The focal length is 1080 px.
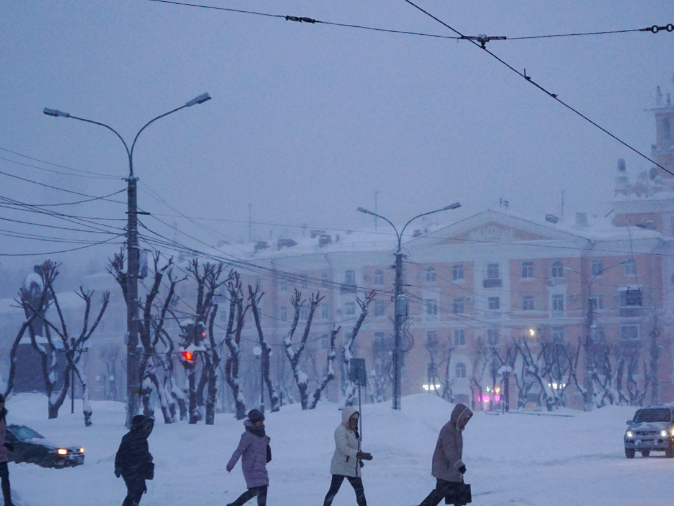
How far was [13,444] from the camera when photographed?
15243 mm

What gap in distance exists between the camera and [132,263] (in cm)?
2507

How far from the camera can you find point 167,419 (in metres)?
40.0

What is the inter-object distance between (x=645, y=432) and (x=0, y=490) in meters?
21.4

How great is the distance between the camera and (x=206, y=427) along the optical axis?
3539 cm

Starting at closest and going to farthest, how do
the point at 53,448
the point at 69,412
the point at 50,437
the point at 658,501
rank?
the point at 658,501 → the point at 53,448 → the point at 50,437 → the point at 69,412

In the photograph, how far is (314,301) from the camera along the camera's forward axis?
188 feet

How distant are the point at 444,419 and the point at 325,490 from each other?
23809mm

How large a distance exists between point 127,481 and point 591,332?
5777 centimetres

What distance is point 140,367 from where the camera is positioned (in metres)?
36.1

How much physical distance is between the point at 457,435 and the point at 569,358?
58.7m

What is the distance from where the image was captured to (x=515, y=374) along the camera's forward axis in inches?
2769

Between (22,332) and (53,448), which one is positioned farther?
(22,332)

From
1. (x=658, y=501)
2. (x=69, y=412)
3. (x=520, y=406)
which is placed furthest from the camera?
(x=520, y=406)

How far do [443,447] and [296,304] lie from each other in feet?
128

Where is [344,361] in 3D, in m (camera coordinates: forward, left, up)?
(52.31, -0.36, -5.26)

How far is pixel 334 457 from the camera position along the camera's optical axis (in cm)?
1387

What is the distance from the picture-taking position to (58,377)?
54907mm

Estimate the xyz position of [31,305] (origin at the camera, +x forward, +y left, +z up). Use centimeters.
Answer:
(4282, 1214, -208)

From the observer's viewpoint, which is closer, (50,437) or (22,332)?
(50,437)

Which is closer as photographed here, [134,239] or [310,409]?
[134,239]

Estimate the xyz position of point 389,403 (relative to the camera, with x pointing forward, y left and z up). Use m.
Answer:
(43.21, -2.09, -6.04)

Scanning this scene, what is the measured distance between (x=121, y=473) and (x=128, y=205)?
12.4m
